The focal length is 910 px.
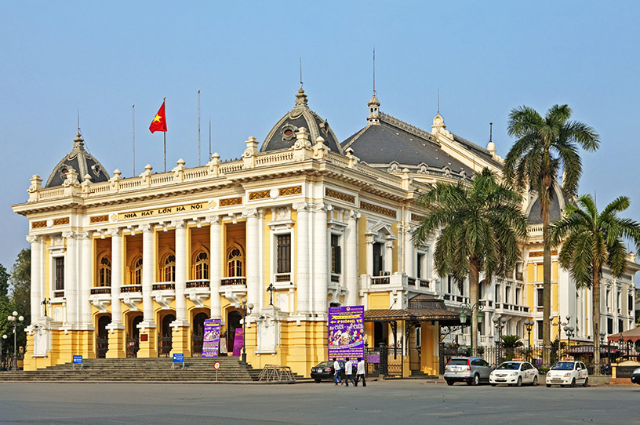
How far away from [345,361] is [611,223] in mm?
16727

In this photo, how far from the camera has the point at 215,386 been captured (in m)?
42.8

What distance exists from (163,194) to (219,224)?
470cm

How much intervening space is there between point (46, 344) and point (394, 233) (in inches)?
974

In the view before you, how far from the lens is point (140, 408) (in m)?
25.2

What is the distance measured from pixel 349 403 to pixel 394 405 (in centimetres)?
151

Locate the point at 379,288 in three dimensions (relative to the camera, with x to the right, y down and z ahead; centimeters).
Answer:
(365, 472, 5638)

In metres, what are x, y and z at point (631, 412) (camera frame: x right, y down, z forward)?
(8.33, 5.36, 24.44)

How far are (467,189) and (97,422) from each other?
119 feet

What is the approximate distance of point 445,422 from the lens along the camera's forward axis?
21.4 metres

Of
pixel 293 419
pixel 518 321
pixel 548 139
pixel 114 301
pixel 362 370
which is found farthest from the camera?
pixel 518 321

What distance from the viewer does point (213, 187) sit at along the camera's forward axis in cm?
5694

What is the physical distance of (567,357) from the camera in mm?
57125

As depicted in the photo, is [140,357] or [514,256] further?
[140,357]

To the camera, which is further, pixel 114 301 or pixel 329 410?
pixel 114 301

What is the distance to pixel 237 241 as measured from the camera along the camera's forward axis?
61.1 m

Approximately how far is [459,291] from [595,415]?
45556 millimetres

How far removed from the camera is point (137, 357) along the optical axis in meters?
59.5

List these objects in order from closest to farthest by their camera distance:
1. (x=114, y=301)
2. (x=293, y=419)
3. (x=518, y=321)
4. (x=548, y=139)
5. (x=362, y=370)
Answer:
1. (x=293, y=419)
2. (x=362, y=370)
3. (x=548, y=139)
4. (x=114, y=301)
5. (x=518, y=321)

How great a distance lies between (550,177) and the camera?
5166cm

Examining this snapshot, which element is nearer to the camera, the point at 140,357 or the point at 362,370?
the point at 362,370

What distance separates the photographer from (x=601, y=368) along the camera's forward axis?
51156mm

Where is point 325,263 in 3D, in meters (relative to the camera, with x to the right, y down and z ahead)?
(0.34, 2.97, 52.81)
